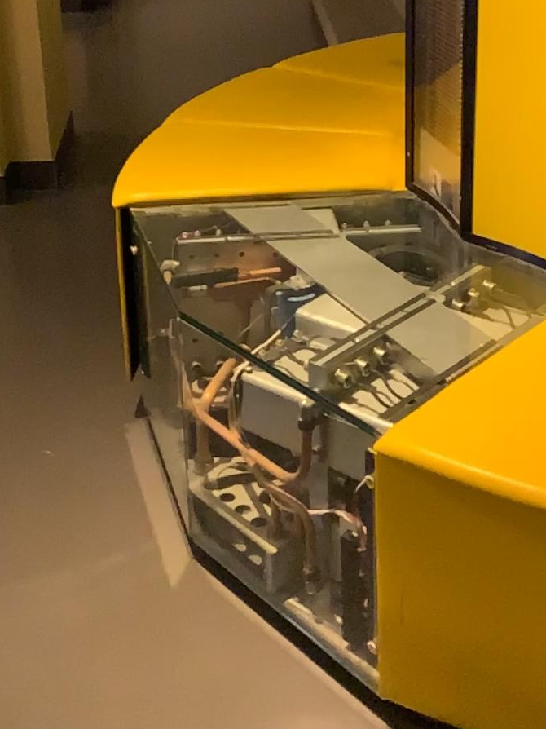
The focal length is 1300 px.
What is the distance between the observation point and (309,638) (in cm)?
215

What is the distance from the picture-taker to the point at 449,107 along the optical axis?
243 centimetres

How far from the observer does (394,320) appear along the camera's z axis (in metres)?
2.12

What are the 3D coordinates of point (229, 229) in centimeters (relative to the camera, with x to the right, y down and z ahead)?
(-8, -26, 252)

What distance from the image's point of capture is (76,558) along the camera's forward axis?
7.77 ft

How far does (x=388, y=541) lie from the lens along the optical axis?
182cm

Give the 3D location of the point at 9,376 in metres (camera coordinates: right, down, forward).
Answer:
(-0.60, 0.03, 2.97)

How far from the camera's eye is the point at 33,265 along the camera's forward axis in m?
3.51

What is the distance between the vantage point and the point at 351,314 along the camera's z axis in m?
2.16

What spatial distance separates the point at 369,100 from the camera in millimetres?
3003

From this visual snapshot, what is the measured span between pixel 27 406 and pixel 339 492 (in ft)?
3.50

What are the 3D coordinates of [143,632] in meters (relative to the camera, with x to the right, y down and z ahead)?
(-0.21, 0.43, 2.19)

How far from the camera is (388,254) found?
92.0 inches
